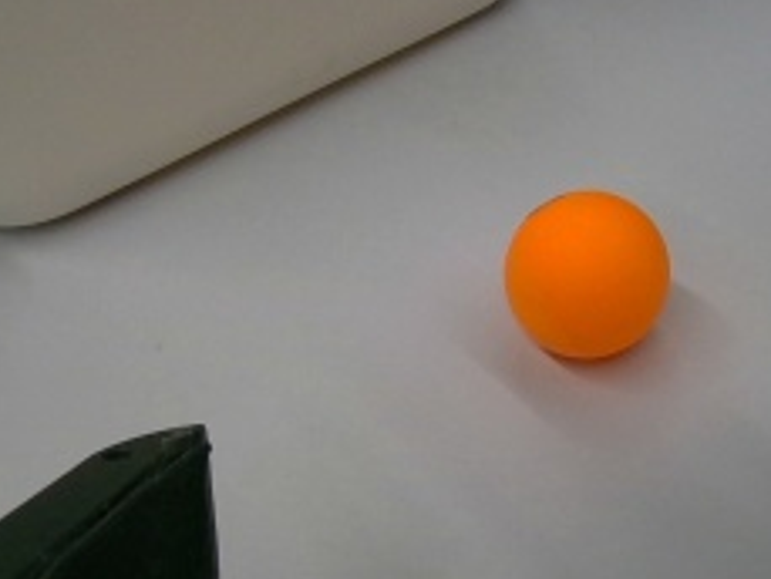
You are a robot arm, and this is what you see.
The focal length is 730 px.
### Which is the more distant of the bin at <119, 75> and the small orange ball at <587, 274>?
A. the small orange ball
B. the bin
B.

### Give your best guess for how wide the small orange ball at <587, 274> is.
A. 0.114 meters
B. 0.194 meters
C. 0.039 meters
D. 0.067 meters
C.

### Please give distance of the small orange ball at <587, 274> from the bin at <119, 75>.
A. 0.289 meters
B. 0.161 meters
B.

